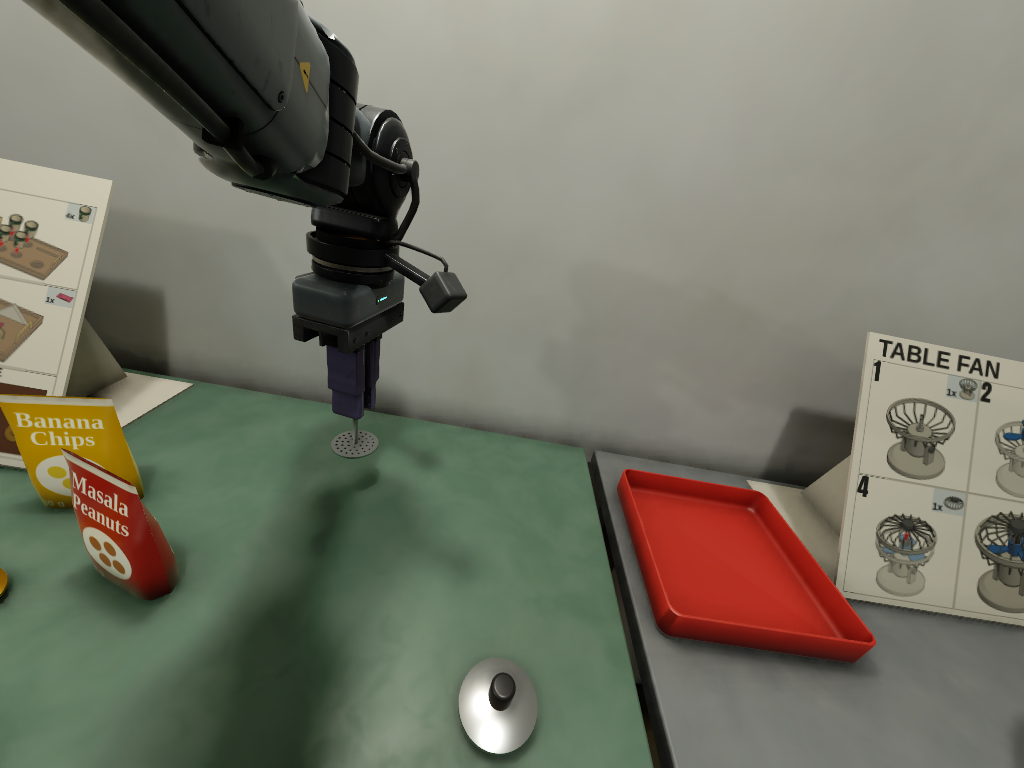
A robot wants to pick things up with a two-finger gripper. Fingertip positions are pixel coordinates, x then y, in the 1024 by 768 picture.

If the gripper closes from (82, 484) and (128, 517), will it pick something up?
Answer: No

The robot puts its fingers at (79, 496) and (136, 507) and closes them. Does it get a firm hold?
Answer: No

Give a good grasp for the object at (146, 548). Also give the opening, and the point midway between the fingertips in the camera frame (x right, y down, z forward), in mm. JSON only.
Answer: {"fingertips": [[73, 522], [137, 483]], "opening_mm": 41, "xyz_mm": [-292, 85, 279]}

